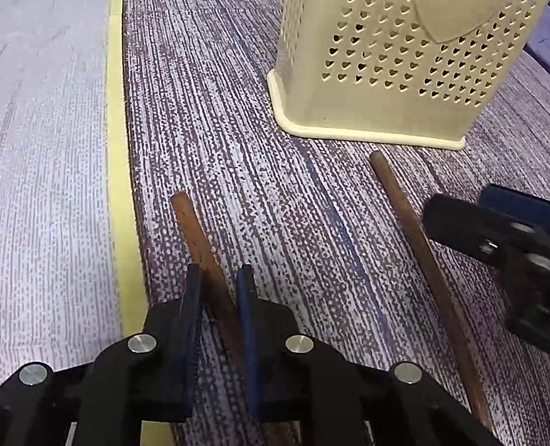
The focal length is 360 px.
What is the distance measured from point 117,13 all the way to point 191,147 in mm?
170

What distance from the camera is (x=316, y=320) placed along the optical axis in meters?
0.132

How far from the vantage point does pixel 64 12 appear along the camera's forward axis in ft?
0.729

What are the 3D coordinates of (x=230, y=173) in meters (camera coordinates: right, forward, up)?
(-0.020, 0.162, 0.023)

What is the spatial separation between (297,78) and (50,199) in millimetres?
129

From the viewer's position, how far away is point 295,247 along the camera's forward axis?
0.485ft

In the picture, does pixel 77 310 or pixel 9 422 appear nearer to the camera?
pixel 9 422

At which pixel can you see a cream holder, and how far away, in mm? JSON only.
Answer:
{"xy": [415, 2], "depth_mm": 123}

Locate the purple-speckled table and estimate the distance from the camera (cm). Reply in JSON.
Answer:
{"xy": [277, 196], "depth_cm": 16.0}

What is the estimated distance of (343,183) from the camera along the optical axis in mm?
173

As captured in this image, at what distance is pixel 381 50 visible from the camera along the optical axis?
5.78 inches

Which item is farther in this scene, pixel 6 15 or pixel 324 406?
pixel 6 15

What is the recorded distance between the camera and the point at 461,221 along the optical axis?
4.51 inches

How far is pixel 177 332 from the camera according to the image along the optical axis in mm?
89

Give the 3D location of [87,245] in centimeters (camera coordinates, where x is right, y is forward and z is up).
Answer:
(-7.3, 12.7, -1.0)

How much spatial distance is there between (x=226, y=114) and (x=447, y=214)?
12.3cm

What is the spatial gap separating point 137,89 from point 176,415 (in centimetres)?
17.6

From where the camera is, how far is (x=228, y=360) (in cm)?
11.7

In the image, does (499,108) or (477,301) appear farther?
(499,108)
